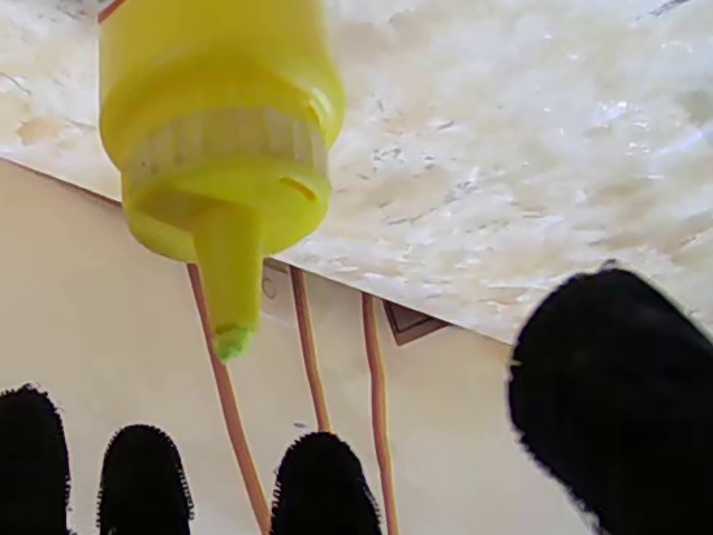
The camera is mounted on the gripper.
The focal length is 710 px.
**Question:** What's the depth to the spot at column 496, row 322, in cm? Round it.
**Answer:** ~60 centimeters

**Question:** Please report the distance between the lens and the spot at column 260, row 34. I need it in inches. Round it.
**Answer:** ~5 inches

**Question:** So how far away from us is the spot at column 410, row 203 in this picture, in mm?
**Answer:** ~412 millimeters

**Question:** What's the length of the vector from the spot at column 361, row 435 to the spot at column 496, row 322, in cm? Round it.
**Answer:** ~19 centimeters

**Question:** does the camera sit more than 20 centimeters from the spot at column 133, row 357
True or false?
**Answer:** true

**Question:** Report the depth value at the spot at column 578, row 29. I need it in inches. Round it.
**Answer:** ~12 inches

